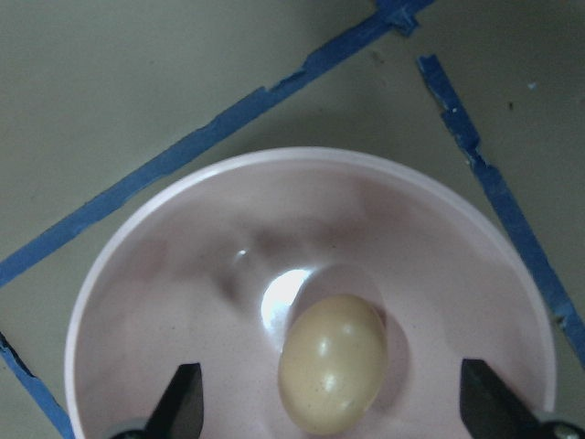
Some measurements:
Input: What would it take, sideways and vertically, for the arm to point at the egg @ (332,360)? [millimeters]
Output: 2 right, 6 up
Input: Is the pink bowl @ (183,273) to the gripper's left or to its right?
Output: left
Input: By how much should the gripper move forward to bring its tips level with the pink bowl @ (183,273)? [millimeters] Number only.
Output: 15
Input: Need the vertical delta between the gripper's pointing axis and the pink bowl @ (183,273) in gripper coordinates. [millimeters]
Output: 35 up
